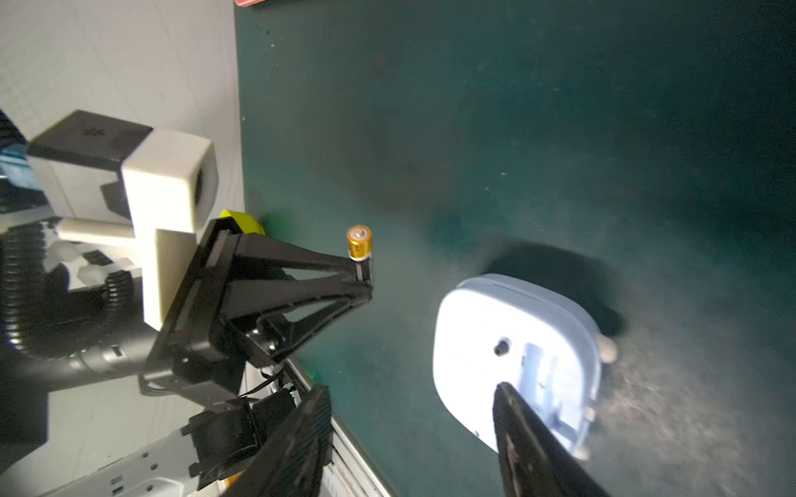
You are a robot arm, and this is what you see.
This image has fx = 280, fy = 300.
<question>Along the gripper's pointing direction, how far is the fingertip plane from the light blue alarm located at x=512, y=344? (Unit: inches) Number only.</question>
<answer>2.0</answer>
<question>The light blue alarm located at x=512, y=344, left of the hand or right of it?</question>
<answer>right</answer>
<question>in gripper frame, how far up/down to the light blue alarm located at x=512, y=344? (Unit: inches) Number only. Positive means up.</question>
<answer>-1.0</answer>
